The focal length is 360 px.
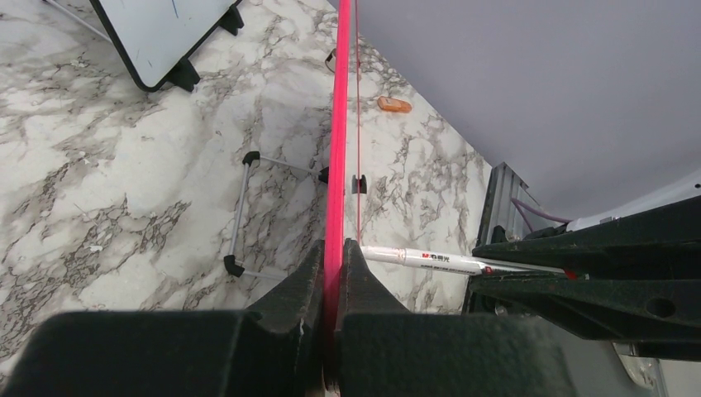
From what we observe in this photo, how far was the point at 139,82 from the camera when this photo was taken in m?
0.360

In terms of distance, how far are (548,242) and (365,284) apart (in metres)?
0.131

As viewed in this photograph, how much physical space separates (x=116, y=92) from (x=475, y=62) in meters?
0.641

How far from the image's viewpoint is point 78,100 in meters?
0.349

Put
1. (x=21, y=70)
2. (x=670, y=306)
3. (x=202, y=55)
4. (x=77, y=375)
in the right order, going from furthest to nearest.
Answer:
(x=202, y=55)
(x=21, y=70)
(x=670, y=306)
(x=77, y=375)

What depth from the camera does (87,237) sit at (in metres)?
0.301

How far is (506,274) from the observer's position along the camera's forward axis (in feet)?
0.623

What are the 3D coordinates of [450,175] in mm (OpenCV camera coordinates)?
(187, -53, 697)

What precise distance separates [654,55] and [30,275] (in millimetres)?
898

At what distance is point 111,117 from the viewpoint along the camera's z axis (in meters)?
0.362

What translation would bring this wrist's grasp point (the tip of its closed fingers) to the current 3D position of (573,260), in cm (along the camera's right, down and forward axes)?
(11.7, 1.0, 2.9)

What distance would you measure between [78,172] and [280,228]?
0.199 m

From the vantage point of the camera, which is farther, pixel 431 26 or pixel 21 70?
pixel 431 26

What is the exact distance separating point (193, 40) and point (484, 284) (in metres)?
0.433

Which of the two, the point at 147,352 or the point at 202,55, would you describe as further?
the point at 202,55

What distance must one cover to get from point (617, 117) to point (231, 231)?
746 mm

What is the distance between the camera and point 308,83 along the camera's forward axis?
1.881ft

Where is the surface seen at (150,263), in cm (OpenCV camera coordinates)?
(-18.4, 5.5, 32.1)

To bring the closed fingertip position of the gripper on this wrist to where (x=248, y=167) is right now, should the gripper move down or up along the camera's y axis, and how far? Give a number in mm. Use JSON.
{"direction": "up", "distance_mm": 61}

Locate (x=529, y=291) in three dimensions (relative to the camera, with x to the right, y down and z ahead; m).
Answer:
(0.088, 0.045, 0.179)

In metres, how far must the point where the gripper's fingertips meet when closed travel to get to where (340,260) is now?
0.035

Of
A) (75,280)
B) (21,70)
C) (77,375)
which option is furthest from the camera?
(21,70)

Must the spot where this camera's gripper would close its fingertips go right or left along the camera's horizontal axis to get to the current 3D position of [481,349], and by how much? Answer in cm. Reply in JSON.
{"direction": "right", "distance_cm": 1.9}

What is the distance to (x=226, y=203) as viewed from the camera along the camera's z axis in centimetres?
39.3

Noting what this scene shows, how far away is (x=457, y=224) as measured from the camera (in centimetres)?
63.1

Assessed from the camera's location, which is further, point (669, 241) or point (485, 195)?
point (485, 195)

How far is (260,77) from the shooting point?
51.5 cm
